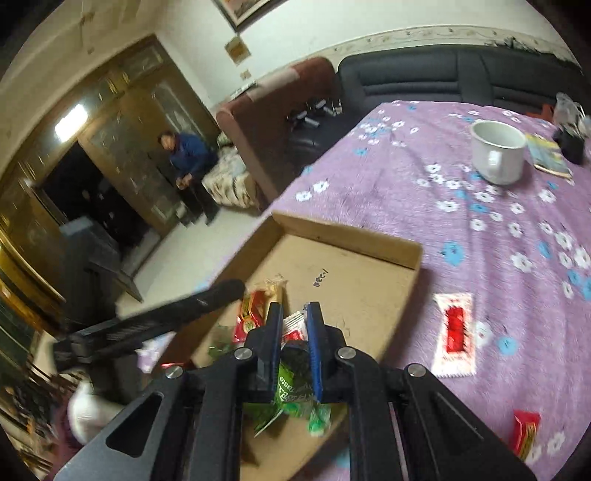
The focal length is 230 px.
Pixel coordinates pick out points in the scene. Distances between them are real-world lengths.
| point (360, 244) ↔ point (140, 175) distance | 303 centimeters. |
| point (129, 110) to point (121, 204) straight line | 131 centimeters. |
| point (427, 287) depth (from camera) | 19 centimeters. |
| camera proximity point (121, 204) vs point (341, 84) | Point (341, 84). |
